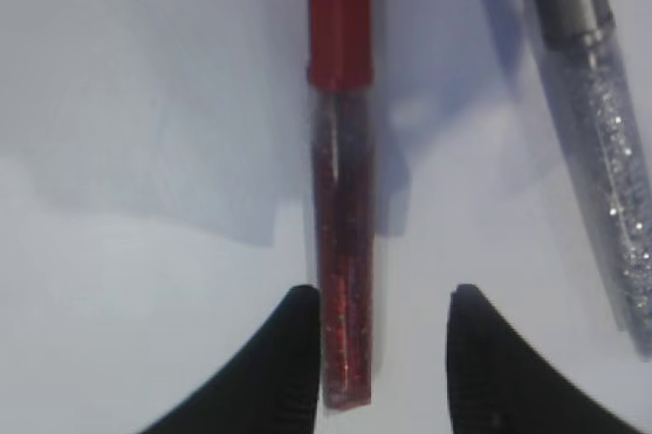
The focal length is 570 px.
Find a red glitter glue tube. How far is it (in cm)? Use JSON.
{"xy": [340, 71], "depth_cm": 11.4}
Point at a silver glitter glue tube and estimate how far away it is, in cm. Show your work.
Pixel: (583, 74)
Edges: (562, 140), (635, 122)
Apparent size = sqrt((635 - 562)^2 + (140 - 122)^2) = 75 px
Physical size: about 1.7 cm
Depth = focal length * physical size / apparent size = 570 * 1.7 / 75 = 12.9 cm
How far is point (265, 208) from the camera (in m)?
0.141
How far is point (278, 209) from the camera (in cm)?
14.1
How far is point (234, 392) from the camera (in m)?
0.079
